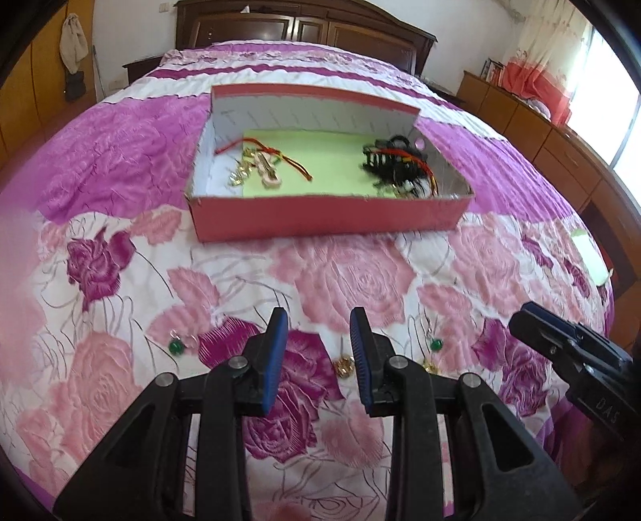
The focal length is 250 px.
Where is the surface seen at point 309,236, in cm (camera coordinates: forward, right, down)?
(20.4, -0.6, -1.6)

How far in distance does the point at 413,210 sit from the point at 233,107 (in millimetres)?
226

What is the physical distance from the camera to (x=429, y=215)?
0.22 meters

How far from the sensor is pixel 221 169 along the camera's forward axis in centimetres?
24.6

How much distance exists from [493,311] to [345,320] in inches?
5.95

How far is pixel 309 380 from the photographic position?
135mm

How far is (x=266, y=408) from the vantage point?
0.07 meters

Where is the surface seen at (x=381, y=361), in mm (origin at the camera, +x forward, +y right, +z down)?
(77, 22, 36)

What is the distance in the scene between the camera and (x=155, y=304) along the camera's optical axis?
138mm

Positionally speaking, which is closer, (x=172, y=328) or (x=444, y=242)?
(x=172, y=328)

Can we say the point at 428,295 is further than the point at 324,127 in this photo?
No

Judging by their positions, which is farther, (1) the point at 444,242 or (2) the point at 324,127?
(2) the point at 324,127

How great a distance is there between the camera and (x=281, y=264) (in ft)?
0.60

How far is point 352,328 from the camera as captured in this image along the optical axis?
0.345 feet

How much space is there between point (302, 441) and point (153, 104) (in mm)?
599

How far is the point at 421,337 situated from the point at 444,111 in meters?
0.94

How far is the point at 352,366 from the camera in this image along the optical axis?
0.14 meters
